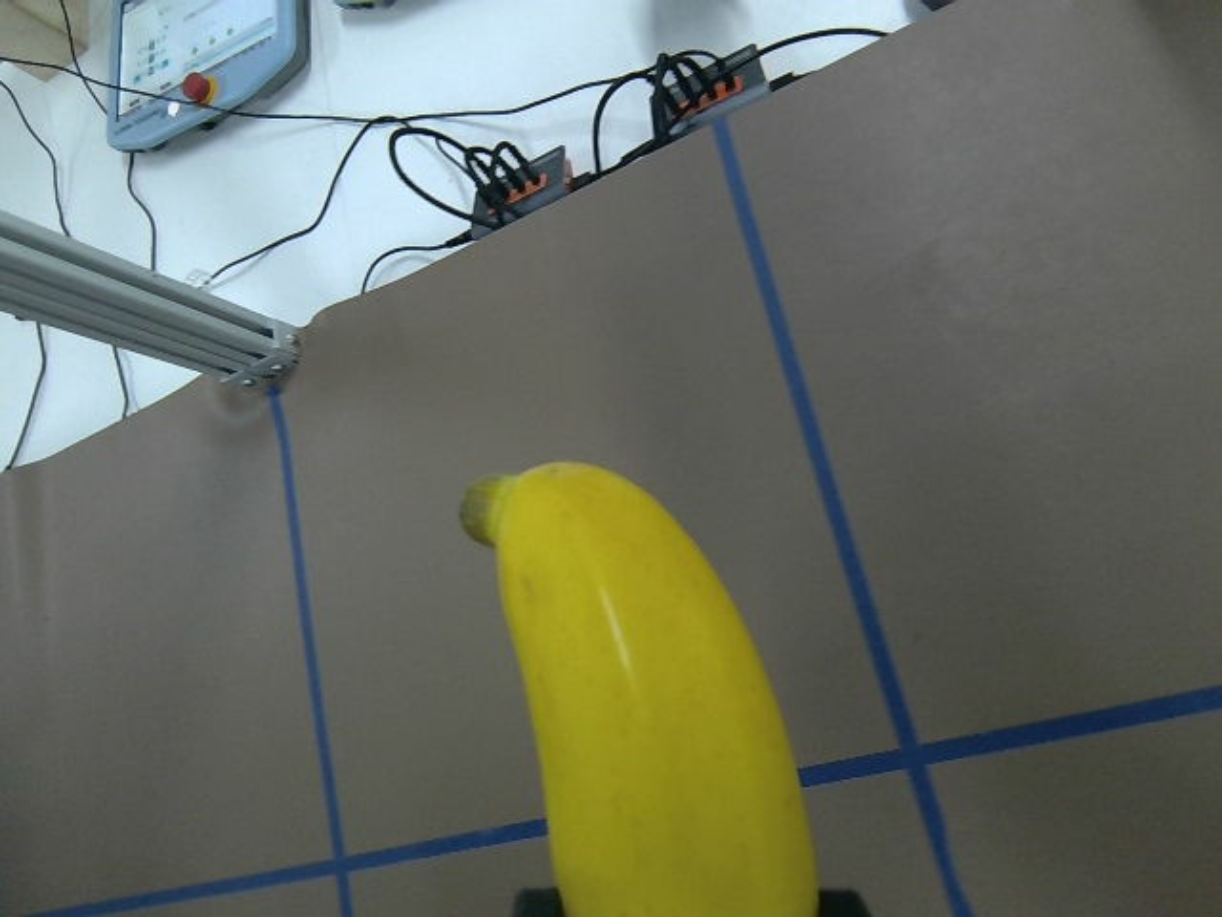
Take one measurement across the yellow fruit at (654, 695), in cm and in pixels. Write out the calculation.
True span ≈ 3.9 cm
Opposite edges: (536, 726), (761, 668)
Apparent span = √((761 - 536)² + (726 - 668)²) = 232 px
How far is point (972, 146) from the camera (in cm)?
49.5
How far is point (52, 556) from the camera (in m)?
0.805
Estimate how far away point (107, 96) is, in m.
1.072
